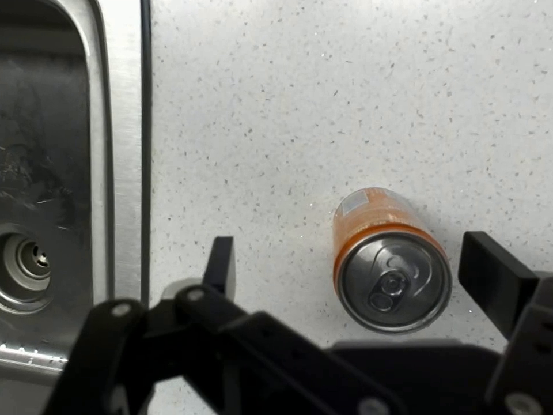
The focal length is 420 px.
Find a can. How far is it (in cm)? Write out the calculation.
Position in the image: (391, 264)
Edge pixels: (339, 297), (427, 230)
Size in the image = √((427 − 339)² + (297 − 230)²) = 111 px
Physical size ≈ 5.3 cm
Distance from the camera = focal length × physical size / size in the image = 420 × 5.3 / 111 = 20.1 cm
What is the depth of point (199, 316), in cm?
10.7
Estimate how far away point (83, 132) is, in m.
0.454
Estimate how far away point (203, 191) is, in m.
0.316
